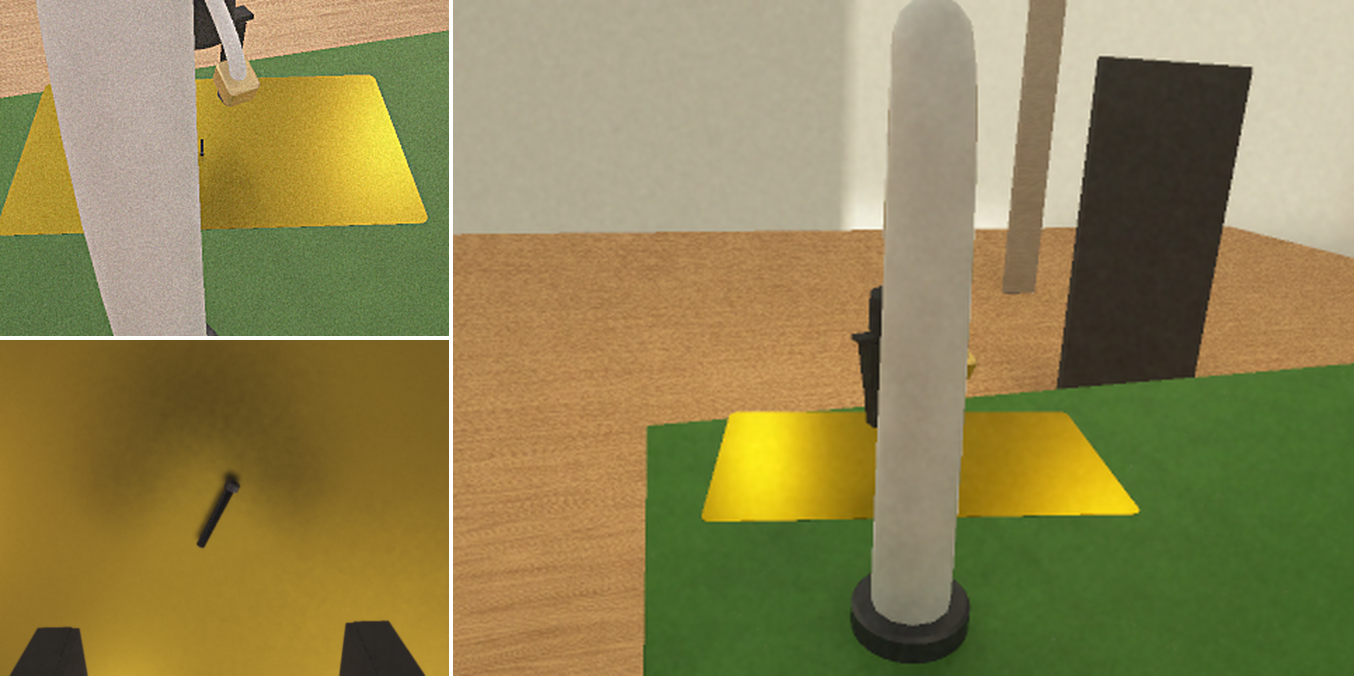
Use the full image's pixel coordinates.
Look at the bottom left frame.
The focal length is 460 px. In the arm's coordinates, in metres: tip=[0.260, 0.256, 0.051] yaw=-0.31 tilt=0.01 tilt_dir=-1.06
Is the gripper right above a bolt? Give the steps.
Bolt: at (218, 510)
Where the gripper would land: (208, 551)
Error right in the picture ≈ 0.004 m
Error up in the picture ≈ 0.017 m
Picture right, in the arm's axes = (cos(yaw), sin(yaw)) = (cos(-0.31), sin(-0.31)) = (0.952, -0.305)
Picture up, in the arm's axes = (-sin(yaw), cos(yaw)) = (0.305, 0.952)
Move = error right × picture right + error up × picture up = 0.004 × (0.952, -0.305) + 0.017 × (0.305, 0.952) = (0.009, 0.015) m
Target = tip + move = (0.260, 0.256) + (0.009, 0.015) = (0.269, 0.271) m
Length of the move = √(0.009² + 0.015²) = 0.017 m
Lined up (within 0.02 m)? 0.017 < 0.02, so yes
